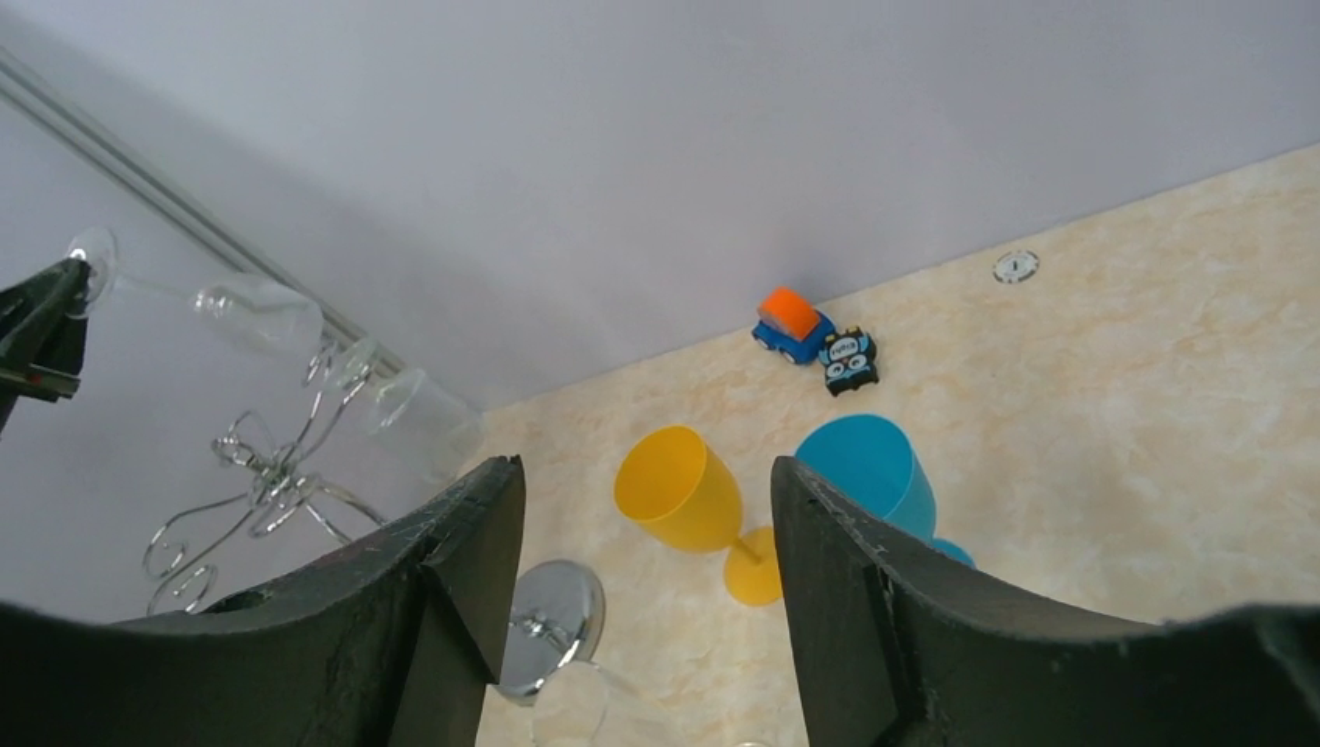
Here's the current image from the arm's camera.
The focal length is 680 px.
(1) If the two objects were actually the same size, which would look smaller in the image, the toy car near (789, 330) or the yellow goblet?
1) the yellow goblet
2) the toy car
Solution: 2) the toy car
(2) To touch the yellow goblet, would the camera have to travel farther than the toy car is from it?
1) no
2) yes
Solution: 1) no
